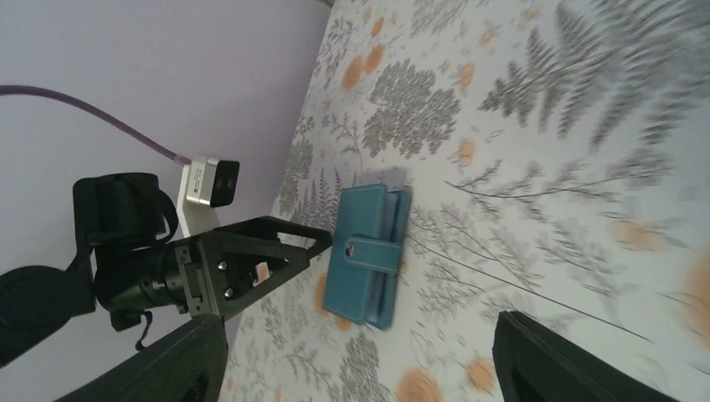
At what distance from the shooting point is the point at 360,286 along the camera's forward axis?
26.1cm

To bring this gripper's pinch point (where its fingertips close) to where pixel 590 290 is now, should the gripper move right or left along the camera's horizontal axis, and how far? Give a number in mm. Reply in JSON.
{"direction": "right", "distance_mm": 101}

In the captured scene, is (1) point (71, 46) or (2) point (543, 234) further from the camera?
(1) point (71, 46)

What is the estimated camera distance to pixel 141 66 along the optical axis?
43.6 cm

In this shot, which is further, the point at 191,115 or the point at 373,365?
the point at 191,115

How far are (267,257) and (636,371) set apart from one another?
0.24 metres

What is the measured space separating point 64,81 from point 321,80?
294 millimetres

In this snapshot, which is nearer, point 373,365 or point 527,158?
point 527,158

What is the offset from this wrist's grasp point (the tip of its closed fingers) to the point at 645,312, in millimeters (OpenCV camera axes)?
(111, 9, 44)

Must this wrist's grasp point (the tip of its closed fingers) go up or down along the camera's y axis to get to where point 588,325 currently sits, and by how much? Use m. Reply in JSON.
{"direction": "down", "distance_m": 0.019}

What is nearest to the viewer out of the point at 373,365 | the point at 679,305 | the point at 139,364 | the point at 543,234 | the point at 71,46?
the point at 139,364

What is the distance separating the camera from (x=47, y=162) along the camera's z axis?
41.1 cm

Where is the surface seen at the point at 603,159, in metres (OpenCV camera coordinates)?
(0.114, -0.021, 0.164)

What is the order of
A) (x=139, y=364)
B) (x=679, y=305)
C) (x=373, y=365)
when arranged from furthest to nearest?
(x=373, y=365) → (x=679, y=305) → (x=139, y=364)

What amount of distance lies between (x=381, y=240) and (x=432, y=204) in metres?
0.04

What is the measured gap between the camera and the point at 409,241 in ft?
0.86

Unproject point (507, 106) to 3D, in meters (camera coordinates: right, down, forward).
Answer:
(0.091, -0.059, 0.216)

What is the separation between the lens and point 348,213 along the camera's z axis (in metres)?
0.30

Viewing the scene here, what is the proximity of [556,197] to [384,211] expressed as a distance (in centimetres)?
11.9

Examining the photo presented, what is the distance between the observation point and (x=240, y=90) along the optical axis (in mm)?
497

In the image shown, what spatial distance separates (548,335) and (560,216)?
0.12 metres

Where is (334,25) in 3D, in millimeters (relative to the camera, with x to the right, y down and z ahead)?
(-29, -237, 475)

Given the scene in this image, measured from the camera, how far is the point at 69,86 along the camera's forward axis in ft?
1.33

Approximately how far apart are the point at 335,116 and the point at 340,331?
232 mm

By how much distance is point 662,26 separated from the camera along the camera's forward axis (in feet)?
0.51

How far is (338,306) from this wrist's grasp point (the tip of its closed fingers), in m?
0.19

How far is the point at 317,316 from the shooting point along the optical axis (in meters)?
0.35
